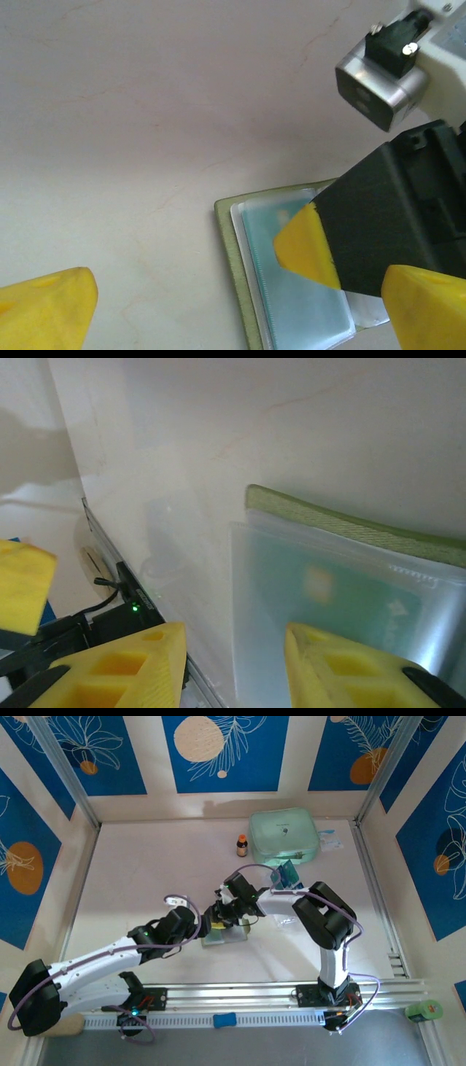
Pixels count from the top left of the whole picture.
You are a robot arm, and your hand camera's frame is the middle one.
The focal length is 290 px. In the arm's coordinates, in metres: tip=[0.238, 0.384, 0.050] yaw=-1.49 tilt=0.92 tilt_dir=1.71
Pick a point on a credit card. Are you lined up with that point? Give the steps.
Credit card: pixel (342, 587)
Where the gripper would land if lowered straight down: (303, 595)
Error right in the image ≈ 0.015 m
Error up in the image ≈ 0.014 m
Image right, in the arm's axes = (cos(yaw), sin(yaw)) = (cos(-1.49), sin(-1.49)) = (0.081, -0.997)
Image up, in the arm's axes = (-sin(yaw), cos(yaw)) = (0.997, 0.081)
Move = error right * image right + error up * image up = 0.015 * (0.081, -0.997) + 0.014 * (0.997, 0.081) = (0.015, -0.014) m
Goal = tip + move = (0.238, 0.384) + (0.015, -0.014) = (0.253, 0.370) m
Distance to move = sqrt(0.015^2 + (-0.014)^2) = 0.021 m
Lined up (within 0.02 m)? 0.021 >= 0.02, so no
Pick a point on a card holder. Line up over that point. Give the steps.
Card holder: pixel (349, 525)
Where the gripper would land if lowered straight down: (303, 595)
Error right in the image ≈ 0.013 m
Error up in the image ≈ 0.036 m
Image right, in the arm's axes = (cos(yaw), sin(yaw)) = (cos(-1.49), sin(-1.49)) = (0.081, -0.997)
Image up, in the arm's axes = (-sin(yaw), cos(yaw)) = (0.997, 0.081)
Move = error right * image right + error up * image up = 0.013 * (0.081, -0.997) + 0.036 * (0.997, 0.081) = (0.037, -0.010) m
Goal = tip + move = (0.238, 0.384) + (0.037, -0.010) = (0.275, 0.374) m
Distance to move = sqrt(0.037^2 + (-0.010)^2) = 0.038 m
Lined up before moving (within 0.02 m)? 0.038 >= 0.02, so no
